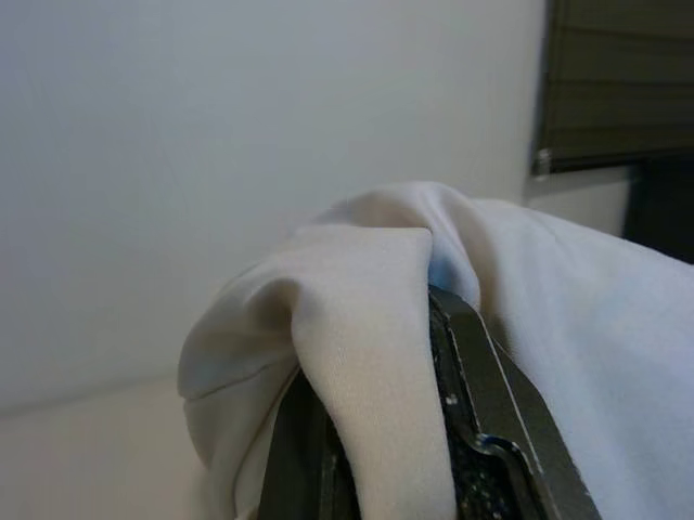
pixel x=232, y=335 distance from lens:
10 cm
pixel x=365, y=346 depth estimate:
6 cm
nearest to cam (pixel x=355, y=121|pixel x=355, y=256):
Pixel x=355, y=256
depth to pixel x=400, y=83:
89 cm
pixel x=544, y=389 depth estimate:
8 cm
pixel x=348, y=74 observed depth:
84 cm
